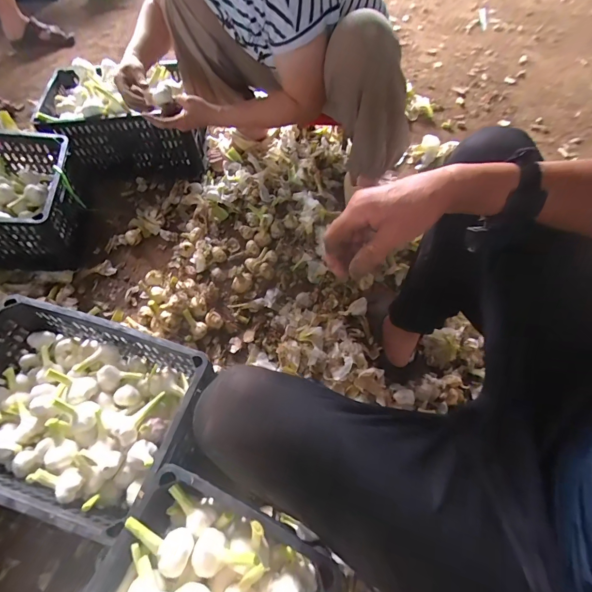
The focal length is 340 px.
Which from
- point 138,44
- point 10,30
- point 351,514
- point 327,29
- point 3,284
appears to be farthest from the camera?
point 10,30

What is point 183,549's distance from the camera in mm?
463

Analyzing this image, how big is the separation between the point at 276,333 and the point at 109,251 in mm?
551

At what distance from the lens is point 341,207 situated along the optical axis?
1.09m

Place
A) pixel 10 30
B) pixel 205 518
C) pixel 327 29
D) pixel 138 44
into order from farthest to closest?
pixel 10 30 → pixel 138 44 → pixel 327 29 → pixel 205 518

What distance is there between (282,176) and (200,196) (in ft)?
0.88

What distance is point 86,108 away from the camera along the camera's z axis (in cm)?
90.7

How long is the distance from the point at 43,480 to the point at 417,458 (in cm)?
56.3

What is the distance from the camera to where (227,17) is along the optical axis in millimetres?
711

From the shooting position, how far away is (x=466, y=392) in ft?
2.55

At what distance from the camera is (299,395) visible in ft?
1.04

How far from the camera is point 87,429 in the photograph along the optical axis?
0.58m

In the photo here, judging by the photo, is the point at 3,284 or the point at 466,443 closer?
the point at 466,443

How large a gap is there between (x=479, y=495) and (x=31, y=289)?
1.05 m

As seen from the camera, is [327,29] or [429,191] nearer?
[429,191]

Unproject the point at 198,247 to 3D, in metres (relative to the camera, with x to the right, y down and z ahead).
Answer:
(-0.274, -0.137, 0.946)

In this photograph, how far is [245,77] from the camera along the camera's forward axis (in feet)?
3.07

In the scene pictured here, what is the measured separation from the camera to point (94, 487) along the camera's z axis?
56.4 cm

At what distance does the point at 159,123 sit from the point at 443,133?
1.10 m

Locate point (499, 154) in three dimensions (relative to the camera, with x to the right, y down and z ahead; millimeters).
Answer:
(295, -205, 488)

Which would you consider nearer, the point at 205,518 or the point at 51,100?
the point at 205,518

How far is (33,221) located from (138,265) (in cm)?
26.3

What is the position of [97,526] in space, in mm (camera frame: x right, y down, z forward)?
(-286, 333, 484)
